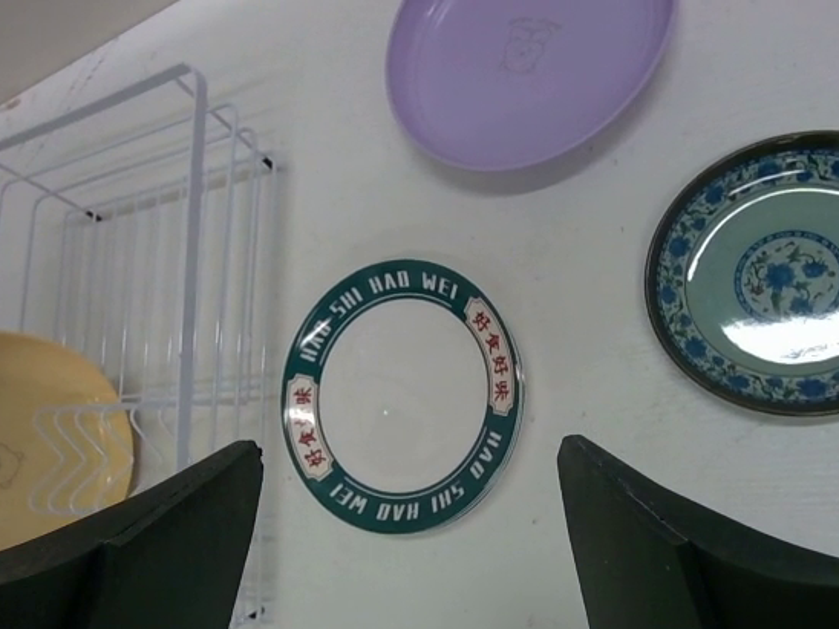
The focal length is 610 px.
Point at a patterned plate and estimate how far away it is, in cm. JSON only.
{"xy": [783, 283], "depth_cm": 32.2}
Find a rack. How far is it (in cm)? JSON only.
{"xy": [123, 241], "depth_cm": 58.6}
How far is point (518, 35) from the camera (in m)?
0.414
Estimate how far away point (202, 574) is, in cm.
11.1
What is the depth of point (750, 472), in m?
0.322
